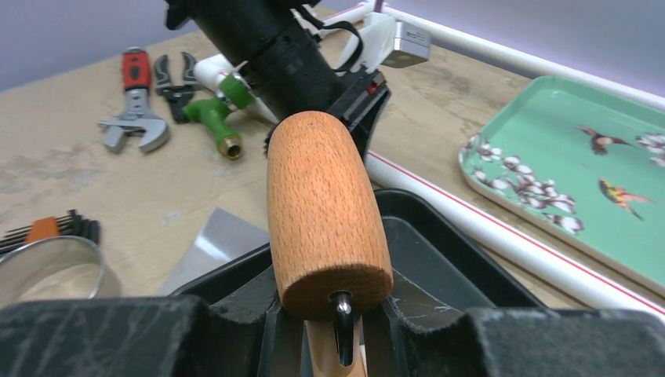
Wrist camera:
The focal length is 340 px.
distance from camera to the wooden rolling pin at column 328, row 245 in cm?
7.6 cm

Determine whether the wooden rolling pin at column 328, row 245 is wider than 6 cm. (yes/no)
no

